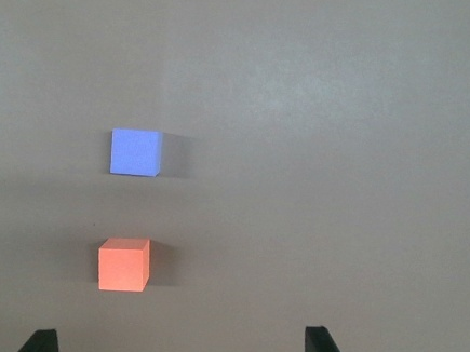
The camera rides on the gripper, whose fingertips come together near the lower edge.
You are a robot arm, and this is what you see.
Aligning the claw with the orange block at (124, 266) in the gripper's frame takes 4 inches left and 4 inches down.
